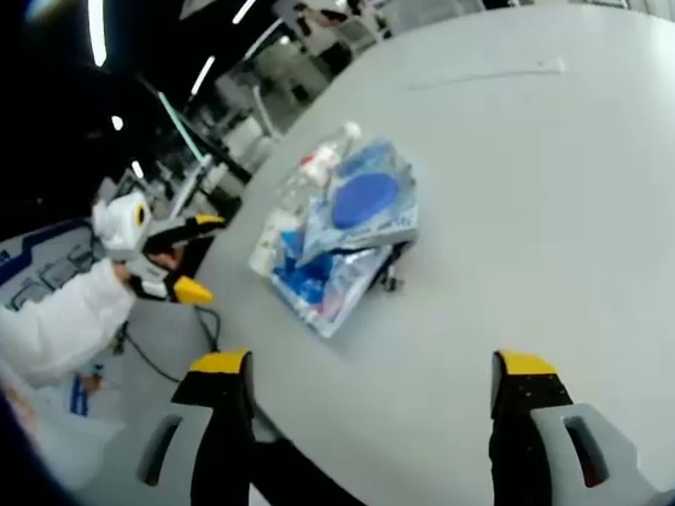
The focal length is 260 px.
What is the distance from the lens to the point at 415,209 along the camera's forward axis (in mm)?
207

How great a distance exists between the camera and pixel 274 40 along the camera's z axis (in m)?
3.102

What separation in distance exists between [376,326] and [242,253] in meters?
0.353

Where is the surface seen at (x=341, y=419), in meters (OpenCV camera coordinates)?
(-0.001, 0.150, 0.195)

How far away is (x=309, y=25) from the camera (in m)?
2.196

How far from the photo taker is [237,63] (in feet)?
11.271

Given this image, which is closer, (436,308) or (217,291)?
(436,308)

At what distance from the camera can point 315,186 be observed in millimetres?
402

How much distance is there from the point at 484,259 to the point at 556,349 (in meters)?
0.097

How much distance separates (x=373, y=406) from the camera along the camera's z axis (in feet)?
0.606

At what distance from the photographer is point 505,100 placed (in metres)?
0.245

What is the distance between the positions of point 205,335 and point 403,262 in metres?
0.414

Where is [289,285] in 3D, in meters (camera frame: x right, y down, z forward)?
(-0.054, 0.036, 0.279)

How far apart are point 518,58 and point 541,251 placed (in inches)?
15.46

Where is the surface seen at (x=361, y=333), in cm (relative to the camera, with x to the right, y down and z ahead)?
(2.1, 7.5, 22.9)

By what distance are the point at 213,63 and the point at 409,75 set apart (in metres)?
4.818

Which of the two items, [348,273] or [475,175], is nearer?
[348,273]

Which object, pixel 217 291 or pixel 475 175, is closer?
pixel 475 175

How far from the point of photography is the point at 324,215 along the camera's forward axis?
0.932ft

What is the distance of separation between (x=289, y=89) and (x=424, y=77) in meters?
4.208

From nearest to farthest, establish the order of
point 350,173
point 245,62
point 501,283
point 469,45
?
point 501,283 → point 350,173 → point 469,45 → point 245,62

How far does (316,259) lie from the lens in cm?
22.9

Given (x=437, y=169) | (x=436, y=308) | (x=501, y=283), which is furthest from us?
(x=437, y=169)
